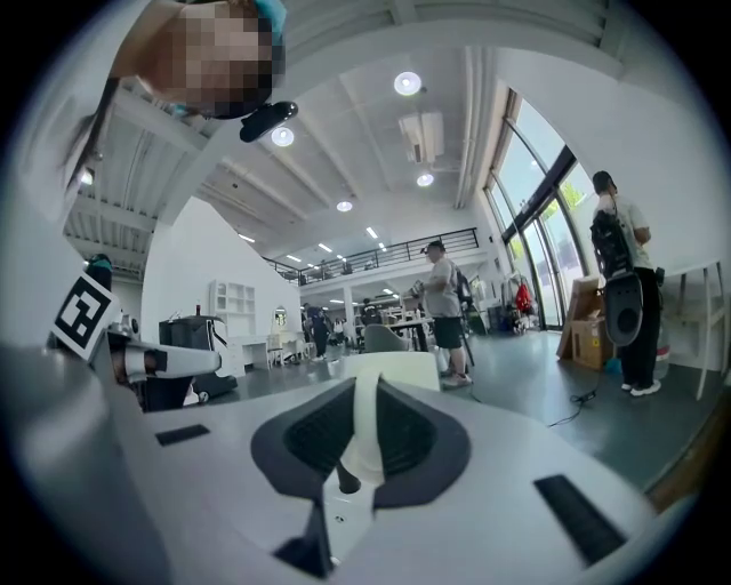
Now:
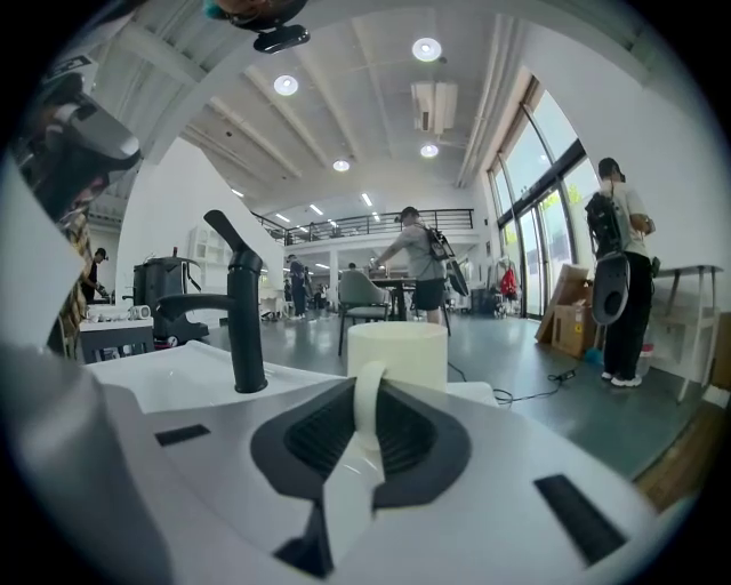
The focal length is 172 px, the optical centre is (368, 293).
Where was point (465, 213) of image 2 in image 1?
[469, 232]
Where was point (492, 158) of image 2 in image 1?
[486, 175]
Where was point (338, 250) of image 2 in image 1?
[351, 286]
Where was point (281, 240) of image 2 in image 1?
[295, 281]
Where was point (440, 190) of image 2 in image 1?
[441, 214]
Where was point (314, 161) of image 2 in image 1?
[318, 203]
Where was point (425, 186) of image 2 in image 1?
[426, 213]
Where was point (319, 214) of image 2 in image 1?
[328, 251]
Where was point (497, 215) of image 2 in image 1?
[500, 230]
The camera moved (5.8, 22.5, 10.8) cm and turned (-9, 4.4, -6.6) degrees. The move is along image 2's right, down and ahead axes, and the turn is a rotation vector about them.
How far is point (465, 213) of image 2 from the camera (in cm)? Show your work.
Match in image 1: (469, 232)
Lens distortion: too large to triangulate
Depth by eye: about 555.4 cm
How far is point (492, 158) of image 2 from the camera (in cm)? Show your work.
Match in image 1: (486, 175)
Lens distortion: too large to triangulate
Depth by eye: about 367.2 cm
